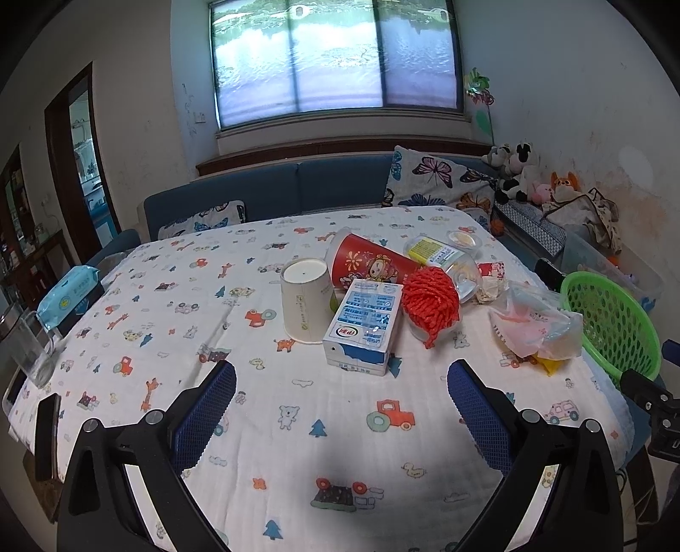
Based on the photo, the length of the white paper cup at 307,305 is estimated at 10.0 centimeters.
To grasp the white paper cup at 307,305, the gripper must open about 5.6 centimeters.
In the real scene, the white paper cup at 307,305 and the rectangular milk carton at 363,325 are separated by 6.2 centimeters, point to point.
Of the rectangular milk carton at 363,325 and the white quilted tablecloth at 297,446, the one nearer the lens is the white quilted tablecloth.
Weighing the red paper cup at 366,264 against the white paper cup at 307,305 for camera distance, the nearer is the white paper cup.
The rectangular milk carton at 363,325 is approximately 6.3 centimeters in width.
